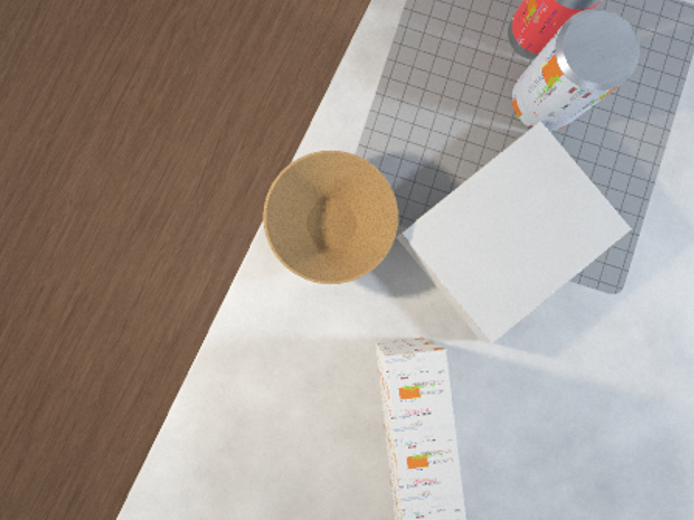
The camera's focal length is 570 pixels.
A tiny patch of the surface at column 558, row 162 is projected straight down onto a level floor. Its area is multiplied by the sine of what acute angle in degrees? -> Roughly 90°.
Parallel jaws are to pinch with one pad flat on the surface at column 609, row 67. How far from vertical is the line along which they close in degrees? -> Roughly 0°.
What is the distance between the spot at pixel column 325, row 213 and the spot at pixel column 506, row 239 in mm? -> Roughly 171 millimeters.
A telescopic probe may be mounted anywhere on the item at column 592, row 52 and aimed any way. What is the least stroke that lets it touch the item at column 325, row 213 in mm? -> Roughly 151 millimeters.
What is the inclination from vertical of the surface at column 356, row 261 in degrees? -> Roughly 34°.
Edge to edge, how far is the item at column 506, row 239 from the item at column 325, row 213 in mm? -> Roughly 11 millimeters.
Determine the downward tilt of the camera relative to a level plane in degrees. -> Roughly 87°.
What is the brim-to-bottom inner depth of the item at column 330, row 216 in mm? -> Roughly 49 millimeters.
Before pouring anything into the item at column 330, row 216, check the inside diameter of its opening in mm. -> Roughly 114 millimeters.
